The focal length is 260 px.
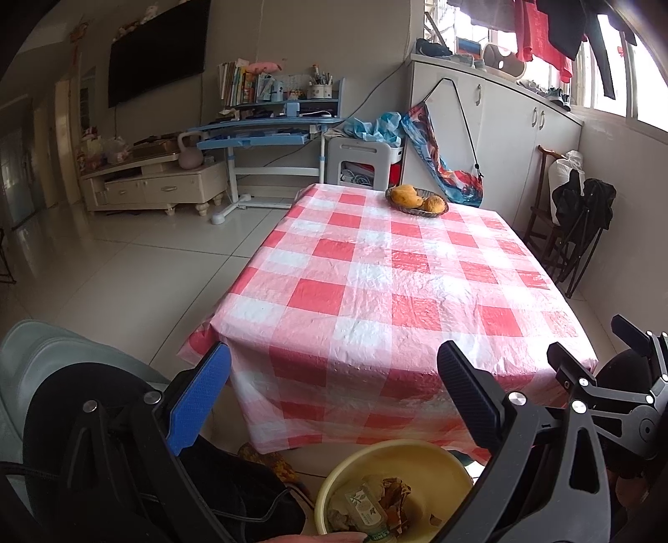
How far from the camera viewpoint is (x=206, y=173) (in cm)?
134.3

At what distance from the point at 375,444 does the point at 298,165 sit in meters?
1.570

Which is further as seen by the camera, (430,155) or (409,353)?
(430,155)

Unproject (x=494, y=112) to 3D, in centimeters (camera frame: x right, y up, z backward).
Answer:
(88.7, 86.6, -99.4)

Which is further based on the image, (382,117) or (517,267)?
(382,117)

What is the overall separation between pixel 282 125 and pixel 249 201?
2.140ft

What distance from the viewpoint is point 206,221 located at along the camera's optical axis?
1419mm

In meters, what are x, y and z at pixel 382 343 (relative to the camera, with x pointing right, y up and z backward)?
(0.048, -0.068, -0.236)

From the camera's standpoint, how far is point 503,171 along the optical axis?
45.97 inches

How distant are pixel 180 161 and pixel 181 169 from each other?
0.062 m

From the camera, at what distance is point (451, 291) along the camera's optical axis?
309mm

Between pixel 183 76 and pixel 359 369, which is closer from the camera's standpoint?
pixel 359 369

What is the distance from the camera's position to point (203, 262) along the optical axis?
3.550ft

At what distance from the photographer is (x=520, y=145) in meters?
1.053

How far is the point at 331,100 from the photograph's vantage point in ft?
3.986

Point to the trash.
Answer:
(376, 501)

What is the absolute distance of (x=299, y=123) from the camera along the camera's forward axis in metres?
1.006

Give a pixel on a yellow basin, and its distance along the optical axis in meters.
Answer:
[418,453], 0.304 meters

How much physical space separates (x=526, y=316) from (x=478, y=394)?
11.43 inches
